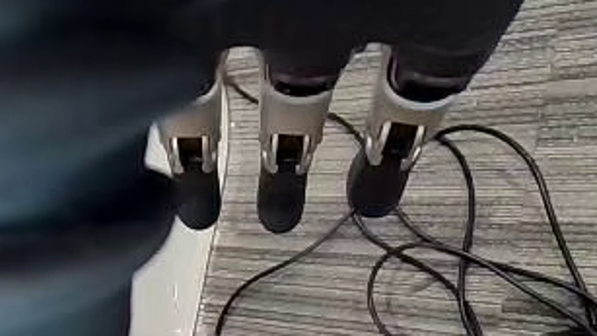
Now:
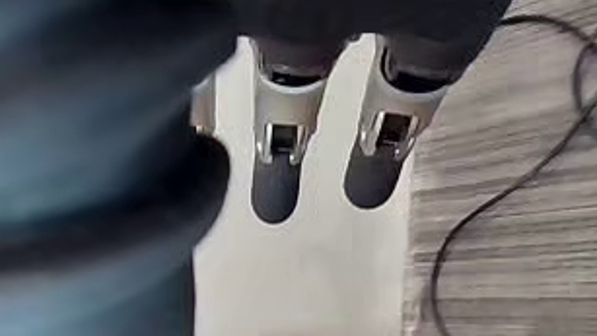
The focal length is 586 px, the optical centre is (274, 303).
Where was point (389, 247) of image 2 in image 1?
[186, 293]
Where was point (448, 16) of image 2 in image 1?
on the gripper
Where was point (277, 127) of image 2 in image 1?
moved
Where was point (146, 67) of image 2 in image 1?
on the gripper
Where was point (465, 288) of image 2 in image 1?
out of view
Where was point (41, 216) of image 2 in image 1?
on the gripper
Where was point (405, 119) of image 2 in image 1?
on the gripper
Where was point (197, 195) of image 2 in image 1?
on the gripper
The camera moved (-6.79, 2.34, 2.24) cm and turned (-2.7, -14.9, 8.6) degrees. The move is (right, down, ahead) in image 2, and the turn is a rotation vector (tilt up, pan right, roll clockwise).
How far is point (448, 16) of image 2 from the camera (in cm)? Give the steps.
Match in image 1: it moves with the camera, so can't triangulate
Estimated depth ~ 7.5 cm
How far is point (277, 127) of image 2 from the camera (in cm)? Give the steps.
Match in image 1: it moved, so can't triangulate
Estimated depth ~ 16.4 cm
